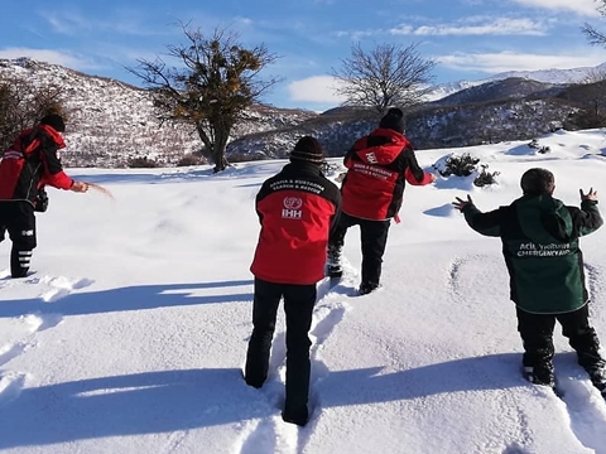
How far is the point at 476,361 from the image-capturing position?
3.22 meters

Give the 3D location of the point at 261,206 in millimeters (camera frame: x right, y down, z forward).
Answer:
(-234, -119, 3037)

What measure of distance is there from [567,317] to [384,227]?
5.68ft

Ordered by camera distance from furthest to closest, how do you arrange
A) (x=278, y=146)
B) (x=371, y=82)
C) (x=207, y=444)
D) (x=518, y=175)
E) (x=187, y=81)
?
(x=278, y=146) > (x=371, y=82) > (x=187, y=81) > (x=518, y=175) > (x=207, y=444)

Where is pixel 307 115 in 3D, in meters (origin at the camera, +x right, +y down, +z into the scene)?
(0.56, -14.30, 68.19)

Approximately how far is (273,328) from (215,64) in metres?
16.7

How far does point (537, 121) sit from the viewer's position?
1517 inches

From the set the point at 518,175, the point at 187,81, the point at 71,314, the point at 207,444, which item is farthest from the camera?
the point at 187,81

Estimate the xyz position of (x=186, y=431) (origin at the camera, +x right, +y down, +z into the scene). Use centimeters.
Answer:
(-59, 103, 268)

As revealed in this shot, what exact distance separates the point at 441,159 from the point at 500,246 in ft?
23.8

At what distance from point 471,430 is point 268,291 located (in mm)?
1264

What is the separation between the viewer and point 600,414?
269 centimetres

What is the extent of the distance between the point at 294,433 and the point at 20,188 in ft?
12.2

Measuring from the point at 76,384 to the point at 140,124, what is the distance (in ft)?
181

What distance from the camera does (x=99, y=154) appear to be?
42.1 meters

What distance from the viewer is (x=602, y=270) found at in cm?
419

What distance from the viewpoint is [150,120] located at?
5677cm

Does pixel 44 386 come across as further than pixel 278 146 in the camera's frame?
No

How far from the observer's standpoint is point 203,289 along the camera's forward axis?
4635 mm

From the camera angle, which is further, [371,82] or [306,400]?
[371,82]

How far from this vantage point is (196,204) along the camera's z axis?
8769 mm

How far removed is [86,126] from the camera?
51293mm

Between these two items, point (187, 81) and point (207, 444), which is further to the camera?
point (187, 81)
